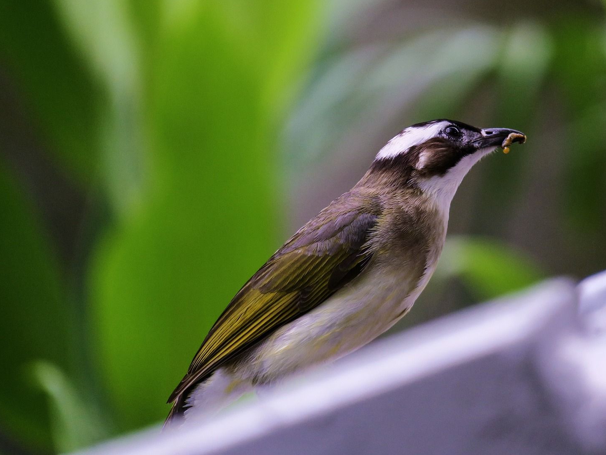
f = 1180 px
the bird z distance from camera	38 cm
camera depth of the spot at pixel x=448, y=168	38 cm
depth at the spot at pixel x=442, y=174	39 cm
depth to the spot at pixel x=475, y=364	28 cm
